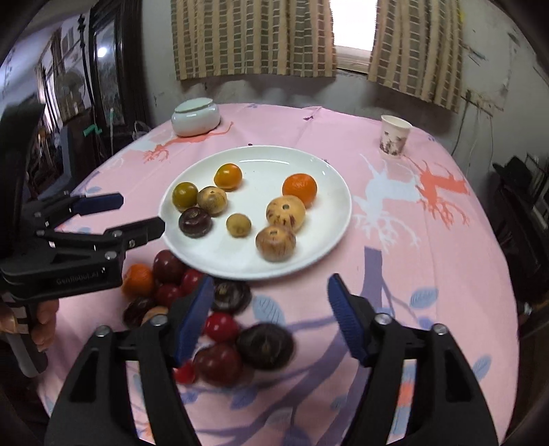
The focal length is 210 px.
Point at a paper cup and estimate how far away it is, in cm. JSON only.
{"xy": [395, 129], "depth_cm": 34.3}
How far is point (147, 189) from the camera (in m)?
0.339
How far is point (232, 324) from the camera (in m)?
0.165
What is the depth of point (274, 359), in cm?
14.5
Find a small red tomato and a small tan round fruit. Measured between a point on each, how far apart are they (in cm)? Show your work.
Small red tomato: at (222, 327), depth ≈ 16.1 cm
Small tan round fruit: at (275, 242), depth ≈ 20.8 cm
Difference in the image plane ≈ 8.3 cm
Depth difference = 20.8 − 16.1 = 4.7 cm
Total distance = √(difference in the image plane² + depth difference²) = √(8.3² + 4.7²) = 9.5 cm
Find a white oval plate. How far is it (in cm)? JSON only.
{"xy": [218, 254], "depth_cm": 23.7}
